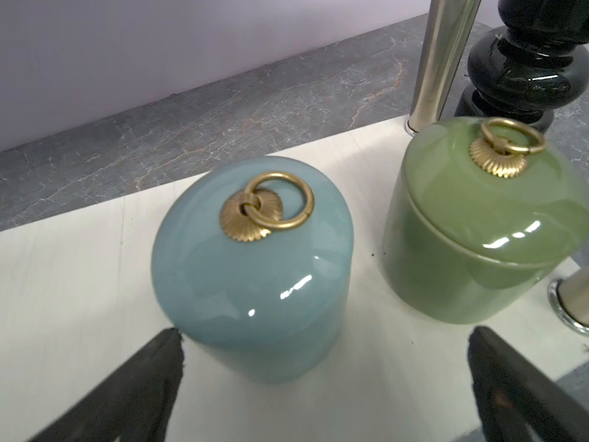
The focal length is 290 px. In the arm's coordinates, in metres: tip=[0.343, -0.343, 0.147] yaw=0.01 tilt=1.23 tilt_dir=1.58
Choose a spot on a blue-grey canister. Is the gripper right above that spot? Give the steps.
Blue-grey canister: pixel (251, 278)
Spot straight below the gripper: (321, 388)
Gap right in the picture ≈ -0.021 m
Gap up in the picture ≈ 0.013 m
Picture right, in the arm's axes = (cos(yaw), sin(yaw)) = (cos(0.01), sin(0.01)) = (1.000, 0.010)
Picture up, in the arm's axes = (-sin(yaw), cos(yaw)) = (-0.010, 1.000)
Move = gap right × picture right + gap up × picture up = -0.021 × (1.000, 0.010) + 0.013 × (-0.010, 1.000) = (-0.021, 0.013) m
Target = tip + move = (0.343, -0.343) + (-0.021, 0.013) = (0.322, -0.330) m
Length of the move = √((-0.021)² + 0.013²) = 0.025 m
Lined up (within 0.02 m)? 0.025 ≥ 0.02, so no
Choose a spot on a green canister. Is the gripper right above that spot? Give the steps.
Green canister: pixel (480, 233)
Spot straight below the gripper: (321, 388)
Gap right in the picture ≈ 0.060 m
Gap up in the picture ≈ 0.031 m
Picture right, in the arm's axes = (cos(yaw), sin(yaw)) = (cos(0.01), sin(0.01)) = (1.000, 0.010)
Picture up, in the arm's axes = (-sin(yaw), cos(yaw)) = (-0.010, 1.000)
Move = gap right × picture right + gap up × picture up = 0.060 × (1.000, 0.010) + 0.031 × (-0.010, 1.000) = (0.060, 0.032) m
Target = tip + move = (0.343, -0.343) + (0.060, 0.032) = (0.403, -0.311) m
Length of the move = √(0.060² + 0.032²) = 0.068 m
Lined up (within 0.02 m)? 0.068 ≥ 0.02, so no
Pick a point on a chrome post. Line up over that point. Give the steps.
Chrome post: pixel (453, 25)
Spot straight below the gripper: (321, 388)
Gap right in the picture ≈ 0.091 m
Gap up in the picture ≈ 0.174 m
Picture right, in the arm's axes = (cos(yaw), sin(yaw)) = (cos(0.01), sin(0.01)) = (1.000, 0.010)
Picture up, in the arm's axes = (-sin(yaw), cos(yaw)) = (-0.010, 1.000)
Move = gap right × picture right + gap up × picture up = 0.091 × (1.000, 0.010) + 0.174 × (-0.010, 1.000) = (0.089, 0.175) m
Target = tip + move = (0.343, -0.343) + (0.089, 0.175) = (0.432, -0.168) m
Length of the move = √(0.089² + 0.175²) = 0.196 m
Lined up before the move (within 0.02 m)? 0.196 ≥ 0.02, so no
